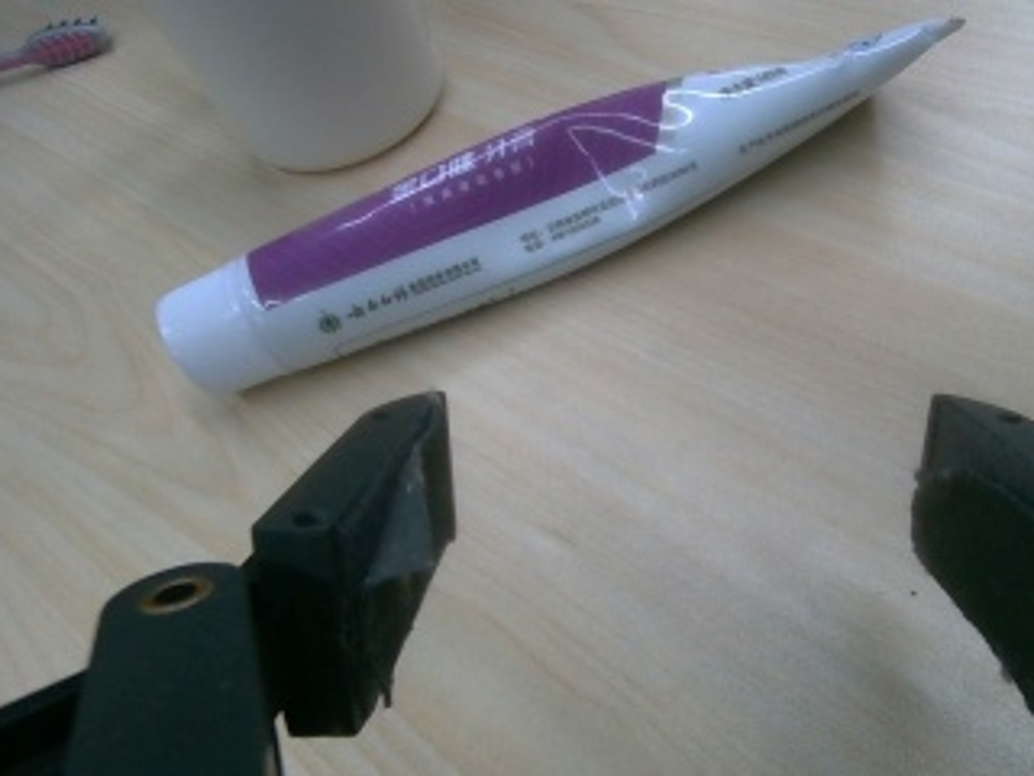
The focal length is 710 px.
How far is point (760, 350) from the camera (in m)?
0.161
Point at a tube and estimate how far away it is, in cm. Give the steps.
Location: (554, 195)
Endpoints: (536, 122), (597, 261)
Size in pixels = √((597 − 536)² + (261 − 122)²) = 152 px
Physical size ≈ 3.6 cm
Distance from the camera = focal length × physical size ÷ size in pixels = 710 × 3.6 ÷ 152 = 16.8 cm
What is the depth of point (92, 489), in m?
0.167
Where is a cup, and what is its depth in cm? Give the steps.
Location: (315, 72)
Endpoints: (205, 85), (441, 85)
Size in pixels = 441 − 205 = 236 px
Physical size ≈ 6.7 cm
Distance from the camera = focal length × physical size ÷ size in pixels = 710 × 6.7 ÷ 236 = 20.2 cm
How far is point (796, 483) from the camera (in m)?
0.142
